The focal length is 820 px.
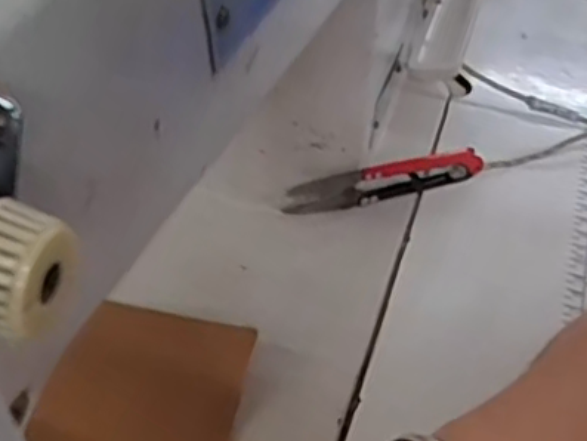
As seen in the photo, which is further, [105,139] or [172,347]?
[172,347]

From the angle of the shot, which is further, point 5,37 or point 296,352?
point 296,352

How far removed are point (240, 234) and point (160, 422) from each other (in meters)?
0.102

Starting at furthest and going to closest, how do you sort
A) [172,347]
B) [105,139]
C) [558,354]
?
[172,347] → [558,354] → [105,139]

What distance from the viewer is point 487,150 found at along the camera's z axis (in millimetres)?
484

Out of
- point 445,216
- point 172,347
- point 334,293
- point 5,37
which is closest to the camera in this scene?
point 5,37

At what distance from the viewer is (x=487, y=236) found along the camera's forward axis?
0.401 m

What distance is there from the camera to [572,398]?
0.270 m

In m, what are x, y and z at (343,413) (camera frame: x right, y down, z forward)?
(0.020, 0.075, 0.327)

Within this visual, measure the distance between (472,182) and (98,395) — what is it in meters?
0.211

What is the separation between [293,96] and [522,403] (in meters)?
0.156

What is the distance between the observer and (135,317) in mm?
341

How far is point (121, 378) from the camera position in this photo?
1.056 ft

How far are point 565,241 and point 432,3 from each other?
0.132 m

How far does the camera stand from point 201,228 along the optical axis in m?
0.383

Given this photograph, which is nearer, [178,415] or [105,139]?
[105,139]

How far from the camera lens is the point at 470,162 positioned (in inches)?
16.33

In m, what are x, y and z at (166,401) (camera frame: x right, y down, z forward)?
(-0.049, 0.069, 0.316)

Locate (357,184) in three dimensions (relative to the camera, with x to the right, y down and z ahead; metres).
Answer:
(0.030, -0.017, 0.396)

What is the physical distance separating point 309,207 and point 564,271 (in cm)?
12.1

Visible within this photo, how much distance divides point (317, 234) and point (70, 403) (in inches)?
5.42

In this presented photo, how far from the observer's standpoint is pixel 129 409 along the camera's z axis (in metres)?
0.315

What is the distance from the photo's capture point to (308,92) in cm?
34.9
